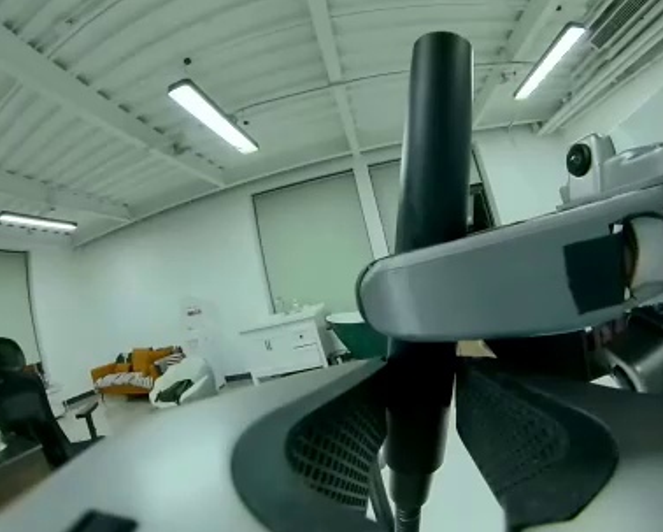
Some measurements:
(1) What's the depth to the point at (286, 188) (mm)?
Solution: 3953
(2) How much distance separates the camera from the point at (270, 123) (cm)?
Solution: 284.5
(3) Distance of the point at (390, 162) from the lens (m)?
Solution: 3.695
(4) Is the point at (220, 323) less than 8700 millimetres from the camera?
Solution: Yes.
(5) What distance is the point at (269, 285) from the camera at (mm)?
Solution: 3987
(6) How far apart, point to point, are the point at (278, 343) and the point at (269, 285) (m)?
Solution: 0.924
